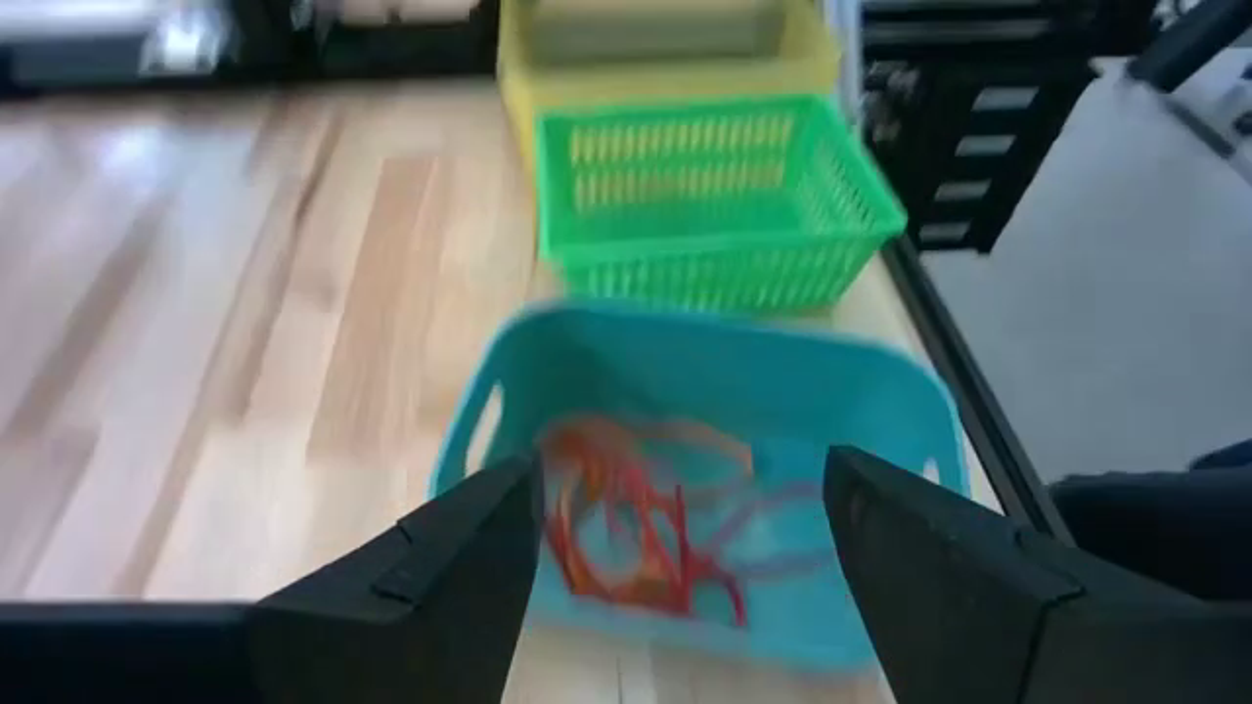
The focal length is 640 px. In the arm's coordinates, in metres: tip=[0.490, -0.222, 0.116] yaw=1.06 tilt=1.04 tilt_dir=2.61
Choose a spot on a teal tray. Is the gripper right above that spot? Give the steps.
Teal tray: at (900, 399)
Where the gripper would land: (656, 640)
Offset right in the picture ≈ 0.084 m
Offset up in the picture ≈ 0.070 m
Picture right, in the arm's axes = (cos(yaw), sin(yaw)) = (cos(1.06), sin(1.06)) = (0.489, 0.872)
Picture up, in the arm's axes = (-sin(yaw), cos(yaw)) = (-0.872, 0.489)
Move = offset right × picture right + offset up × picture up = 0.084 × (0.489, 0.872) + 0.070 × (-0.872, 0.489) = (-0.020, 0.107) m
Target = tip + move = (0.490, -0.222) + (-0.020, 0.107) = (0.470, -0.115) m
Distance to move = √((-0.020)² + 0.107²) = 0.109 m
Lined up (within 0.02 m)? 0.109 ≥ 0.02, so no
